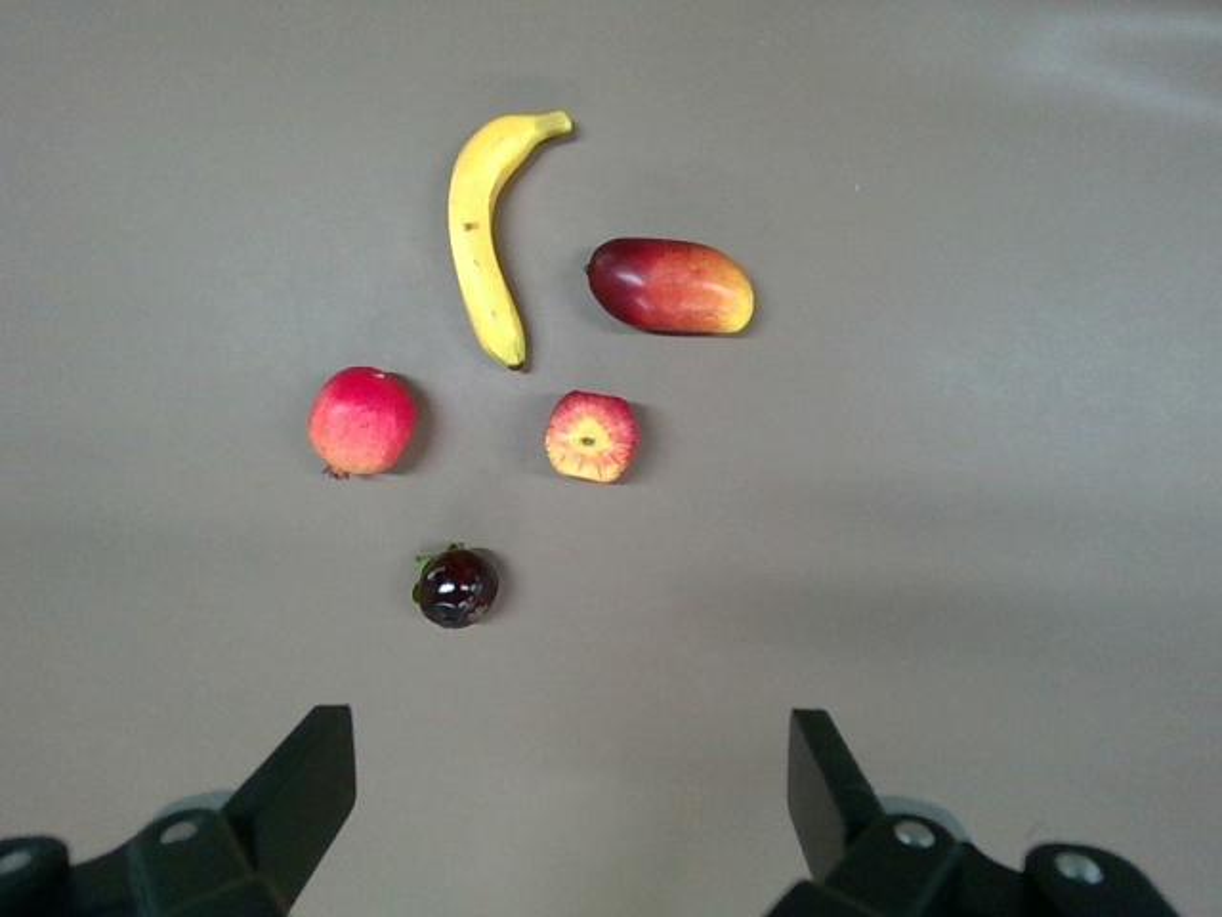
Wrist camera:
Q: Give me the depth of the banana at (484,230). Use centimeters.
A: 53.9 centimeters
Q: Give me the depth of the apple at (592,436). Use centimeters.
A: 51.9 centimeters
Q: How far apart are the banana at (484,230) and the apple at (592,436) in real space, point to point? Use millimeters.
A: 173 millimeters
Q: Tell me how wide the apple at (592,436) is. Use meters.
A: 0.066 meters
